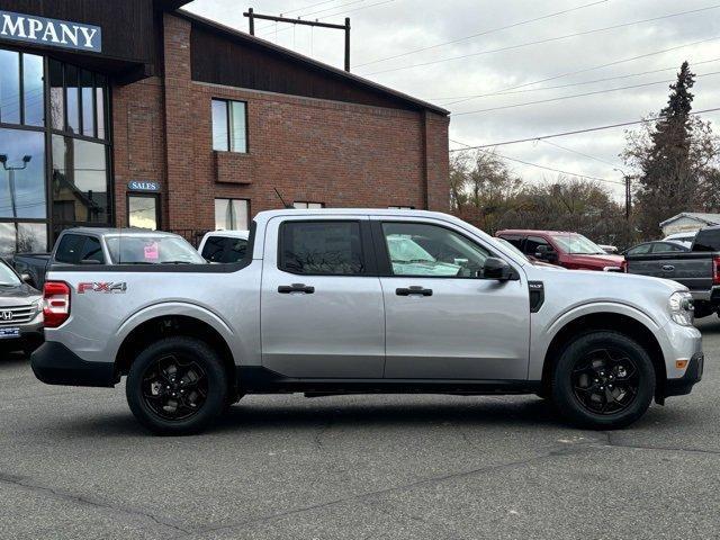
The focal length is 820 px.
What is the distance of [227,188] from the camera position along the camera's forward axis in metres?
27.0

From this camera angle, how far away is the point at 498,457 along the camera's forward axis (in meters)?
5.78

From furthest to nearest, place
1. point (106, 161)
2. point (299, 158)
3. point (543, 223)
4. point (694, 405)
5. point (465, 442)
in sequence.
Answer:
point (543, 223), point (299, 158), point (106, 161), point (694, 405), point (465, 442)

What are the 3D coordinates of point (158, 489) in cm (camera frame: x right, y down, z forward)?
(-126, 137, 509)

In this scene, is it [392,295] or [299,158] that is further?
[299,158]

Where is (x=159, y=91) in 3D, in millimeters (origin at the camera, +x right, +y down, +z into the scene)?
(-6212, -5516, 25281)

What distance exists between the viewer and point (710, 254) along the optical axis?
531 inches

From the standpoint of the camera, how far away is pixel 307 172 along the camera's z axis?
94.7 feet

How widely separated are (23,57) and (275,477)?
19.1m

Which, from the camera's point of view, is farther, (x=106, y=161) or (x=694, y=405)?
(x=106, y=161)

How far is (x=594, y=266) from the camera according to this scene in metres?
17.9

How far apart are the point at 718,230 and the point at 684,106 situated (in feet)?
221

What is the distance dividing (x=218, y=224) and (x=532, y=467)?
22.4 meters

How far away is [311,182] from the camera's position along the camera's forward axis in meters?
29.0

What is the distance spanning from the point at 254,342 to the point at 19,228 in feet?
54.5

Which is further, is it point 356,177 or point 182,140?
point 356,177

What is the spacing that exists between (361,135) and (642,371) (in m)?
24.6

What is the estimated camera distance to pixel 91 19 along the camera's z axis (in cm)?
2184

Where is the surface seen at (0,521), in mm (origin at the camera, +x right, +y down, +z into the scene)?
(-1991, 1393, 4527)

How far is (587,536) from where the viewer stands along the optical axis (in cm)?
418

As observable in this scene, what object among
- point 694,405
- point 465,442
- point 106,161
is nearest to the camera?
point 465,442

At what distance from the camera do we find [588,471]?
5.33 meters

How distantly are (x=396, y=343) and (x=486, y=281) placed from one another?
2.86ft
